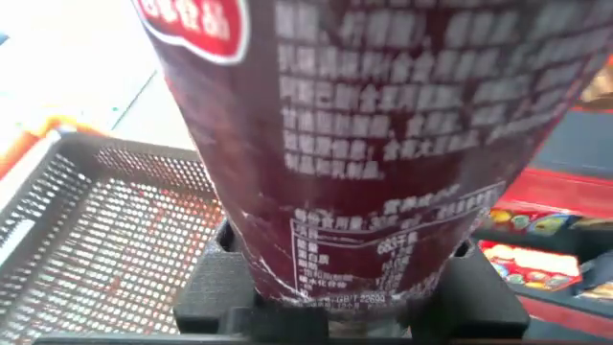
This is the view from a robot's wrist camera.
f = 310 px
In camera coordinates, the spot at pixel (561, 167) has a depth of 278 millimeters.
